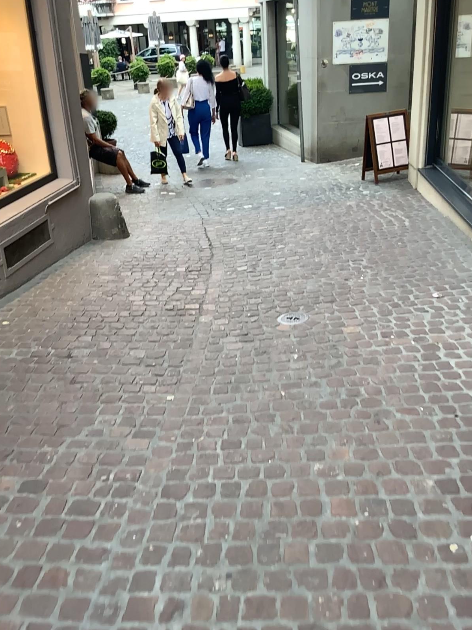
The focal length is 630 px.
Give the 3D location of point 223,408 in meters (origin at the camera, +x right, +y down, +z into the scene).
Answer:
(-0.06, 0.45, 3.06)

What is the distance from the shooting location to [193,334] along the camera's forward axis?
3.93 meters

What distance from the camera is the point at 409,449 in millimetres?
2605

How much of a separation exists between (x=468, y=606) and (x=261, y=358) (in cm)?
188

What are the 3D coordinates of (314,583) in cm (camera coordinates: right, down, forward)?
(25, 84, 198)

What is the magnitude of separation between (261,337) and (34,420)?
1424mm

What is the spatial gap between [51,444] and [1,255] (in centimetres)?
226

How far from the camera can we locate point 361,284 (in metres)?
4.53

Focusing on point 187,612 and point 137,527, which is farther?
point 137,527

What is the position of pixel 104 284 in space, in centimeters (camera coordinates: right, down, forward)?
(-101, -24, 488)

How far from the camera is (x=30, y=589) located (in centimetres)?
203

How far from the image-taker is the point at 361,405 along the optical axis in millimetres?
2973

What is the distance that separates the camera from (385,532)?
7.09 ft

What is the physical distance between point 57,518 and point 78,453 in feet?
1.41

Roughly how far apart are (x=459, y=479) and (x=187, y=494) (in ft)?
3.42

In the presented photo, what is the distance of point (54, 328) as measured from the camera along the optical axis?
4072 millimetres

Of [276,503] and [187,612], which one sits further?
[276,503]

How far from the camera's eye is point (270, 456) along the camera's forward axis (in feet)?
8.70

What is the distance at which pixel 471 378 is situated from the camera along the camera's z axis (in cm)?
312

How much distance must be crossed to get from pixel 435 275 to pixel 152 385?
7.75ft
